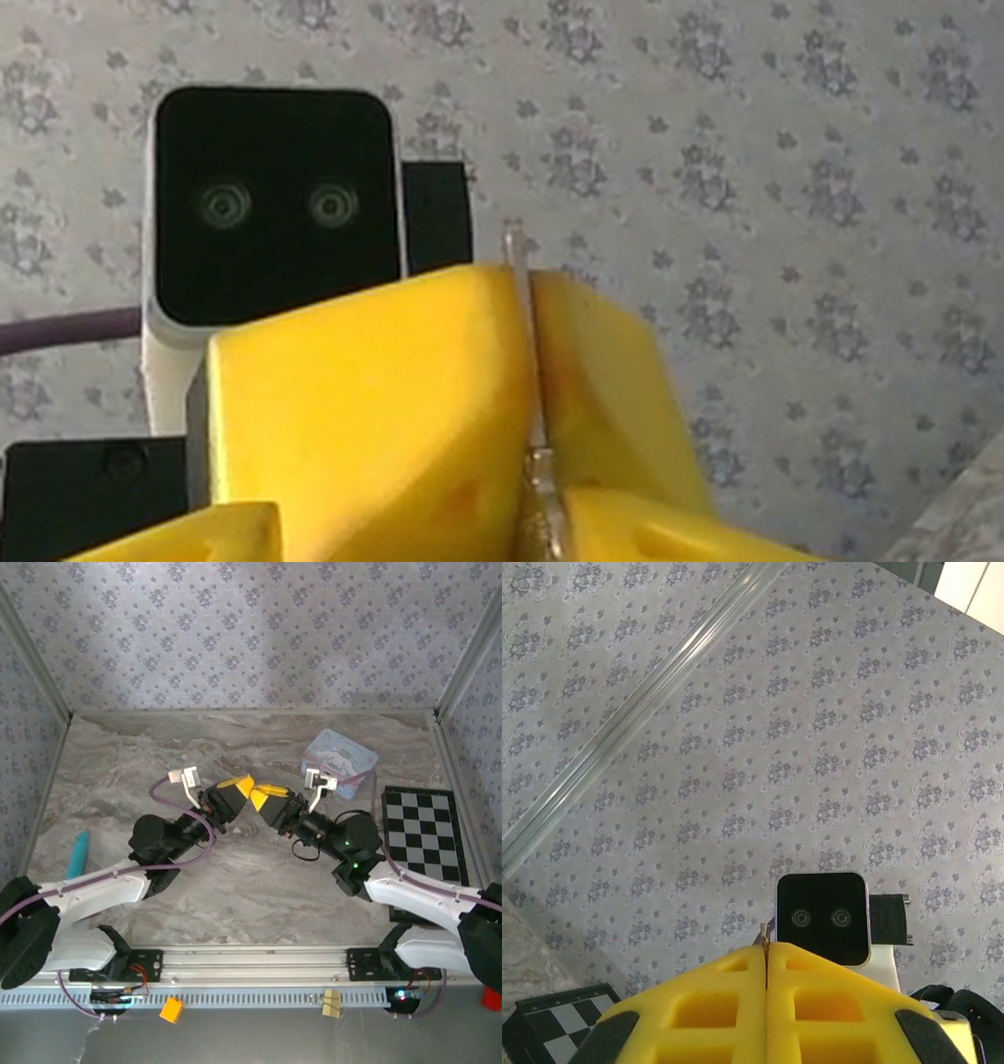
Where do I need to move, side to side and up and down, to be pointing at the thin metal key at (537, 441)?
Right: 0.4 inches, then up: 0.3 inches.
